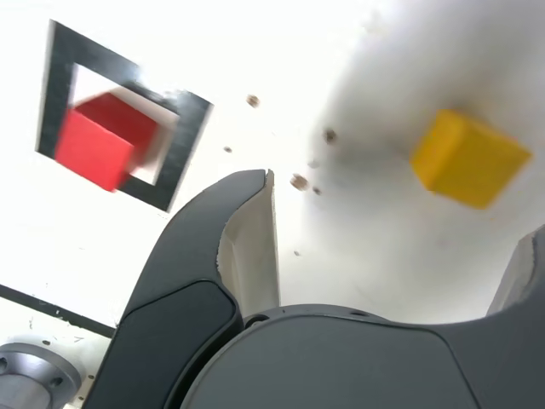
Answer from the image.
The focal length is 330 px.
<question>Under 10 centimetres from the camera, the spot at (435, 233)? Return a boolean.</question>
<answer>False</answer>
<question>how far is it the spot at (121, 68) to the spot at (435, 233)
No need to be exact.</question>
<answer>The spot at (435, 233) lies at a distance from the spot at (121, 68) of about 25 centimetres.</answer>
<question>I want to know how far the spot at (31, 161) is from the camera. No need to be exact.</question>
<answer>The distance from the camera to the spot at (31, 161) comes out to 25 centimetres.</answer>
